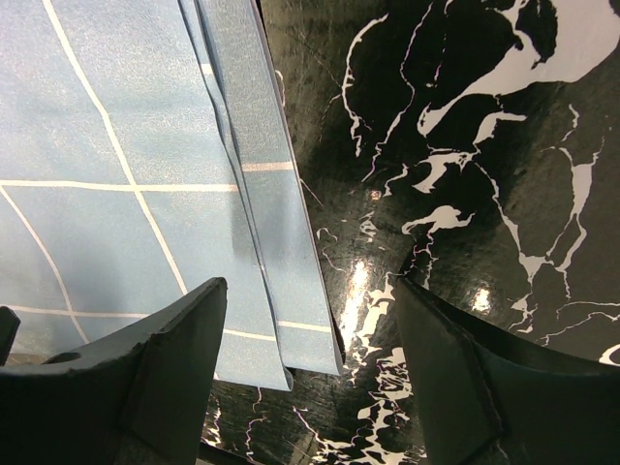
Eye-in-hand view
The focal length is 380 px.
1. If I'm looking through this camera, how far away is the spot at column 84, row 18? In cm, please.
12 centimetres.
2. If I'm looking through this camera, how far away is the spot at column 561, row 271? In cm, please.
13 centimetres.
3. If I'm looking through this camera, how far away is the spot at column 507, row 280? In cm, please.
14 centimetres.
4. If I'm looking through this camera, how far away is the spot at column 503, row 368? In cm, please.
7 centimetres.
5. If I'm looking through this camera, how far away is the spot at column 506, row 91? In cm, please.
10 centimetres.
